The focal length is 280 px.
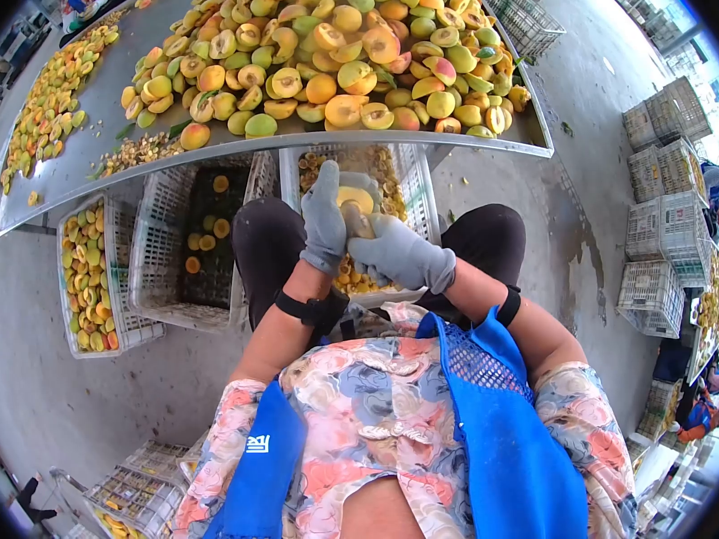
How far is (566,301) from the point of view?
0.984m

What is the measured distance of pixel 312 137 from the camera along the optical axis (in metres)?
0.436

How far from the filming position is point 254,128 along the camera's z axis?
44.2 cm

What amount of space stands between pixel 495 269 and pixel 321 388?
343mm

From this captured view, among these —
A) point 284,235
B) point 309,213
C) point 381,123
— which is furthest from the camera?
point 381,123

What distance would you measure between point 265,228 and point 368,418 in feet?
1.007

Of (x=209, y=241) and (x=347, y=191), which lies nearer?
(x=347, y=191)

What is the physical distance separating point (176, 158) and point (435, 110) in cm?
50.0

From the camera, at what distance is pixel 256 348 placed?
33.2cm

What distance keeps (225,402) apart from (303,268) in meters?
0.202

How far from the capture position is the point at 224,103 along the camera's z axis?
426mm

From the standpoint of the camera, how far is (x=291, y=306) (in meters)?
0.353

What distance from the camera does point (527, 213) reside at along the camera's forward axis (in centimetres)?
96.5

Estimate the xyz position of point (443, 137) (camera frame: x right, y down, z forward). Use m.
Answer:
(0.160, -0.250, 0.464)

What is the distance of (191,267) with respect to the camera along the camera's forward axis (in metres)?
0.815

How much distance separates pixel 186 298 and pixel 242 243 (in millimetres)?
615

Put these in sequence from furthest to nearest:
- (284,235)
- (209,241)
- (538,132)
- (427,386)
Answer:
(209,241) → (538,132) → (284,235) → (427,386)

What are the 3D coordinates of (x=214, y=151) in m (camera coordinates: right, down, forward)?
(-0.263, -0.215, 0.420)

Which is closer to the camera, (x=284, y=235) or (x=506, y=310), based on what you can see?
(x=506, y=310)

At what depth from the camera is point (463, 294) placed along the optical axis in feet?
1.008

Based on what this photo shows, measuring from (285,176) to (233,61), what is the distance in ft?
1.026

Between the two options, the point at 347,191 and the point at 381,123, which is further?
the point at 381,123

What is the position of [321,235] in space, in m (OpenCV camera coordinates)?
(-0.049, -0.044, 0.345)
